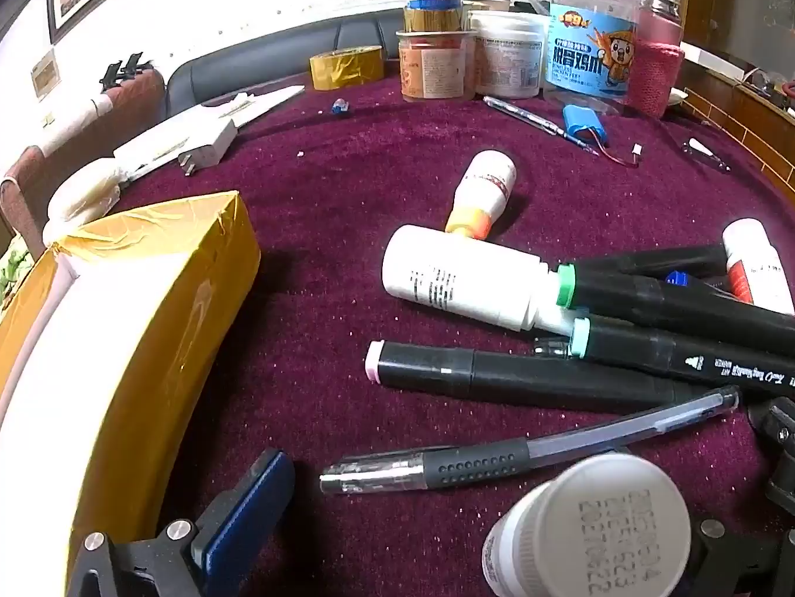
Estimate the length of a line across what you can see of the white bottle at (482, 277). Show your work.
Actual size ~ 2.9 cm
Edge pixels: (471, 317), (492, 243)
Size in pixels = sqrt((492 - 471)**2 + (317 - 243)**2) = 77 px
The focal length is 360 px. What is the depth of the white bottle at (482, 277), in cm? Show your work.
Depth = focal length * actual size / size in pixels = 360 * 2.9 / 77 = 13.6 cm
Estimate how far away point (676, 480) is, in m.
0.103
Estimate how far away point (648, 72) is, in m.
0.278
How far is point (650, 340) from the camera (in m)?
0.107
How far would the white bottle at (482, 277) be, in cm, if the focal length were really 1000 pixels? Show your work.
Depth = focal length * actual size / size in pixels = 1000 * 2.9 / 77 = 37.7 cm
